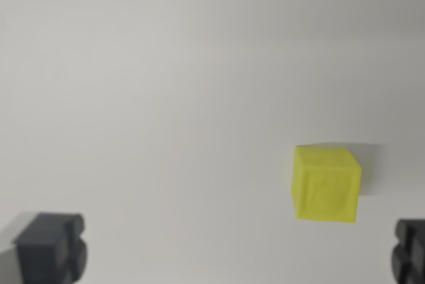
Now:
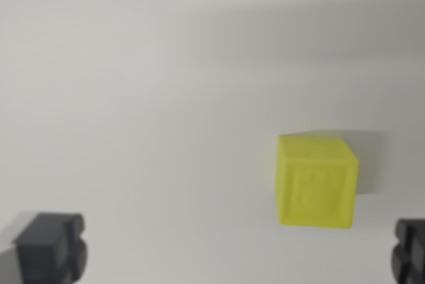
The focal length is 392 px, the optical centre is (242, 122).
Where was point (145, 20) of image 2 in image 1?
[189, 53]
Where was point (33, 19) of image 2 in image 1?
[98, 51]
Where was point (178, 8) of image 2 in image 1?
[216, 44]
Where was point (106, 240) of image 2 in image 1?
[150, 232]
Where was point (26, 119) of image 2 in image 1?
[89, 131]
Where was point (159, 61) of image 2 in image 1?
[199, 85]
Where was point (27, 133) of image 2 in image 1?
[89, 142]
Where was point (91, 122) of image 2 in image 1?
[142, 134]
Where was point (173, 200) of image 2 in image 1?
[207, 198]
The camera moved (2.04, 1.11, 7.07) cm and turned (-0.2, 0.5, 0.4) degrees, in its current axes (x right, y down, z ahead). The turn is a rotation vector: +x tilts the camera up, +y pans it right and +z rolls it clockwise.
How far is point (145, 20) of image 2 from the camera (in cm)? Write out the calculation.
Match in image 1: (189, 53)
Lens distortion: small
With the camera's turn undone = (189, 53) rotated by (0.2, -0.5, -0.4) degrees = (185, 52)
Disparity in x = 185 - 145 = 40 px
Pixels from centre = 185 - 242 = -57 px
Depth = (focal length · move right - pixels from centre · move ahead) / disparity = (392 · 2.04 - (-57) · 7.07) / 40 = (799.68 - (-402.99)) / 40 = 1202.67 / 40 = 30.1 cm
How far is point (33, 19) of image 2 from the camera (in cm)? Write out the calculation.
Match in image 1: (98, 51)
Lens distortion: small
With the camera's turn undone = (98, 51) rotated by (0.2, -0.5, -0.4) degrees = (94, 50)
Disparity in x = 94 - 33 = 61 px
Pixels from centre = 94 - 242 = -148 px
Depth = (focal length · move right - pixels from centre · move ahead) / disparity = (392 · 2.04 - (-148) · 7.07) / 61 = (799.68 - (-1046.36)) / 61 = 1846.04 / 61 = 30.3 cm
